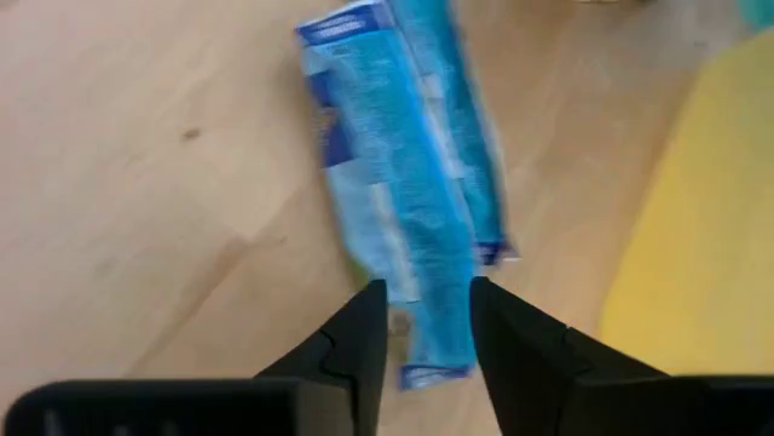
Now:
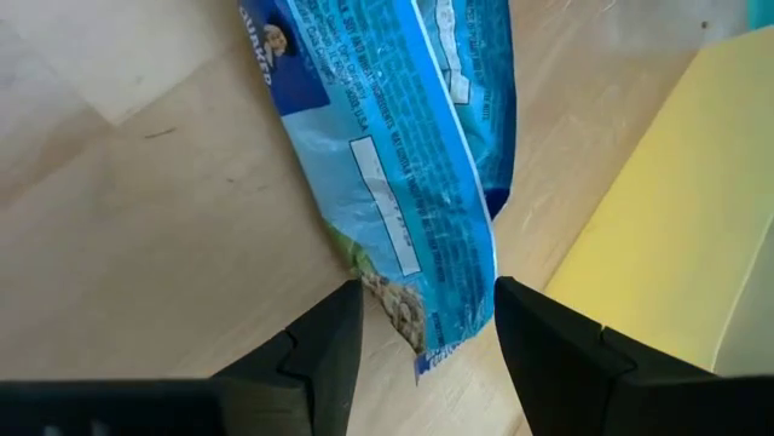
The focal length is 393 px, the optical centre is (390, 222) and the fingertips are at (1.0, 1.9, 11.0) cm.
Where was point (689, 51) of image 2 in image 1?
[692, 70]
